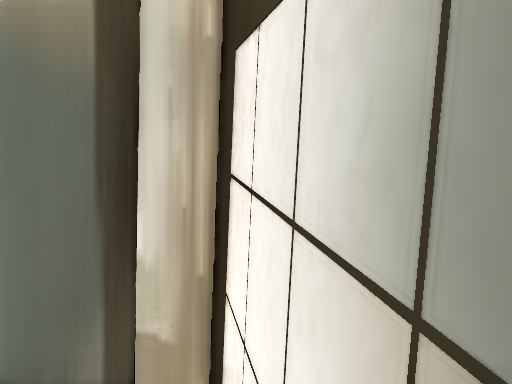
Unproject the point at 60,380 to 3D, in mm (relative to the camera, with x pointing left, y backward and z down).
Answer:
(83, -203, 80)

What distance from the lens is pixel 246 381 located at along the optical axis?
44.7 cm

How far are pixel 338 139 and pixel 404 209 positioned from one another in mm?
70

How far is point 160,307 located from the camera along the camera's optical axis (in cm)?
74.9

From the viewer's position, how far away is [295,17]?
0.303 m

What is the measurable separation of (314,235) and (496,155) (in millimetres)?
145

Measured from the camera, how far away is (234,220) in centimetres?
54.7

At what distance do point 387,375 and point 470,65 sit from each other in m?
0.107

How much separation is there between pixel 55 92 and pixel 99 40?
127 mm

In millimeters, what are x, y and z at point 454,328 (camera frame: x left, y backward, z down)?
(-54, -131, 37)

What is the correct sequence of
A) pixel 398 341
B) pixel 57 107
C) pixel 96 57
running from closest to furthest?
pixel 398 341
pixel 57 107
pixel 96 57

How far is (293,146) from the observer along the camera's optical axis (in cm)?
30.1

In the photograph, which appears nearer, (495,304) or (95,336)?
(495,304)

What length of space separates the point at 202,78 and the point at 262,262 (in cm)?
40.5

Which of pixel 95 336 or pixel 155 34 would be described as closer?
pixel 95 336

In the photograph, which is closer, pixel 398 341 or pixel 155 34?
pixel 398 341

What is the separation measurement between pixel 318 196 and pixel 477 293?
0.132 meters

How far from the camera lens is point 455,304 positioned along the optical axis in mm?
131

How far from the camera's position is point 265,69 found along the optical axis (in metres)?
0.392

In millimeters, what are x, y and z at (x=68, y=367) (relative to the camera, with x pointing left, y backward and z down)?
(86, -220, 80)

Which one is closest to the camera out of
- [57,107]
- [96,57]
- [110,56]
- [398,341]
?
[398,341]

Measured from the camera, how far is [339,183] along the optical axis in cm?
22.0

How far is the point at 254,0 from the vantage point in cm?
45.0
